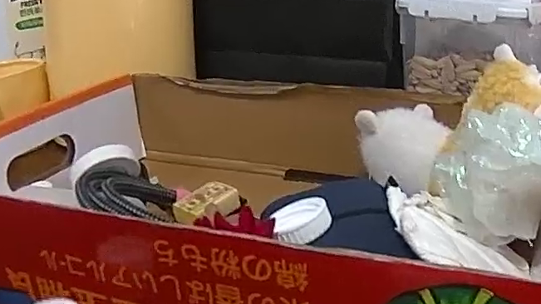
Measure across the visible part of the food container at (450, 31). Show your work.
True size ≈ 12.0 cm
Opposite edges: (401, 42), (538, 48)
Size in the image = √((538 − 401)² + (48 − 42)²) = 137 px
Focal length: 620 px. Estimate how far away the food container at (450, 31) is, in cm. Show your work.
Depth = focal length × true size / size in the image = 620 × 12.0 / 137 = 54.3 cm
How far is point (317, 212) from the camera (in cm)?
26.2
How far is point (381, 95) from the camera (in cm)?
40.3
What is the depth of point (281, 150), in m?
0.443
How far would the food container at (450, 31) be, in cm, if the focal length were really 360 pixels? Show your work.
Depth = focal length × true size / size in the image = 360 × 12.0 / 137 = 31.5 cm
